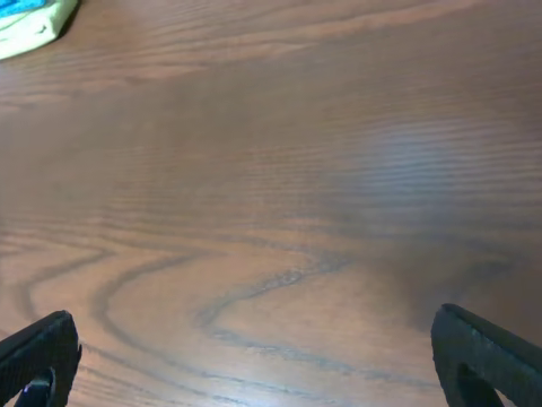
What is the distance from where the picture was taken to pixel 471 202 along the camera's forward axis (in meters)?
0.217

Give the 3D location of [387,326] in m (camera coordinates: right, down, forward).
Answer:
(0.065, 0.068, 0.208)

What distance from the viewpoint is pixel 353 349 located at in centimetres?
20.9

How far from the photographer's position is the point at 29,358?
0.249 feet

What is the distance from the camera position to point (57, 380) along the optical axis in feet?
0.280

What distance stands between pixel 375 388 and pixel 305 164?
0.477 feet

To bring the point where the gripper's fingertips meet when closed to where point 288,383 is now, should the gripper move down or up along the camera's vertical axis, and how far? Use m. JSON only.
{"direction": "down", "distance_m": 0.070}

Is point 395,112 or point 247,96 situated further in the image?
point 247,96

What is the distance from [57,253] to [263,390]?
0.734 feet

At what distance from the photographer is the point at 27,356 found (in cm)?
7.5

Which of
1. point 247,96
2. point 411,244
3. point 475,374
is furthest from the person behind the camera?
point 247,96

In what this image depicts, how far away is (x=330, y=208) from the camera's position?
245 mm

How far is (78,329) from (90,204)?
110 millimetres

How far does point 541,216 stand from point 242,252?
0.174 metres

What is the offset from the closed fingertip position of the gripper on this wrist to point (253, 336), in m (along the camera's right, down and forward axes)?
(-0.005, 0.049, 0.136)

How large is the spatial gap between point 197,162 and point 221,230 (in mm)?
68

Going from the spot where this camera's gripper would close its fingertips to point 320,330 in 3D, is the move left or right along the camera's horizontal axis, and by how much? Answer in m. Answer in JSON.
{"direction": "right", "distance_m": 0.035}

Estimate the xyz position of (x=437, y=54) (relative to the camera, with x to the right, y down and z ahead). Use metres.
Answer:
(0.115, -0.103, 0.260)

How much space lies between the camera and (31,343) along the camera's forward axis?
0.251 feet

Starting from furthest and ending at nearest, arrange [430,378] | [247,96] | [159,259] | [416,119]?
[247,96]
[159,259]
[416,119]
[430,378]

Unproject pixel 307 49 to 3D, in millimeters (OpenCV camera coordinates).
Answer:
(30, -127, 303)

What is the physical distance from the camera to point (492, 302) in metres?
0.196

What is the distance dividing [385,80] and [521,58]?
0.080 meters

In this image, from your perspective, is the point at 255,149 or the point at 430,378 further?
the point at 255,149

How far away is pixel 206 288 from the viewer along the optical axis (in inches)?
10.00

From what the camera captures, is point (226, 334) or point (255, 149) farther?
point (255, 149)

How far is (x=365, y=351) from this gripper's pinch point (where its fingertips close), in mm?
135
